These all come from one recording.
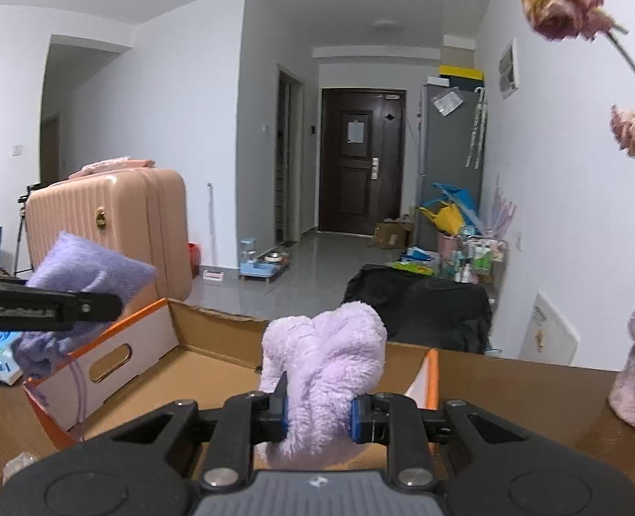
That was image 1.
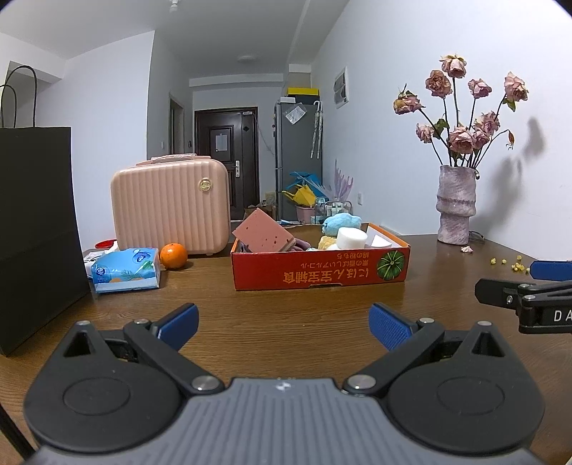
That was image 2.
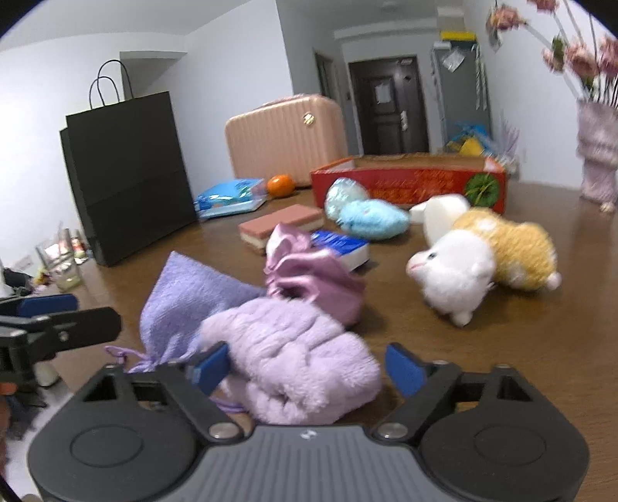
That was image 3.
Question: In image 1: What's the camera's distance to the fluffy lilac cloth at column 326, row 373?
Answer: 0.11 metres.

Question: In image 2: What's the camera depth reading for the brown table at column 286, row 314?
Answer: 0.39 metres.

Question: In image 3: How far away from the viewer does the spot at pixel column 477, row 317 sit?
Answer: 0.19 metres.

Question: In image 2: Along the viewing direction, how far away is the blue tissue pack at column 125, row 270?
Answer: 0.43 metres.

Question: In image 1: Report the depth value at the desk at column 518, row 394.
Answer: 0.32 metres.

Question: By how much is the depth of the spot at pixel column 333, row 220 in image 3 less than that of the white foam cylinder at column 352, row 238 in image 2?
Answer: 0.07 metres.

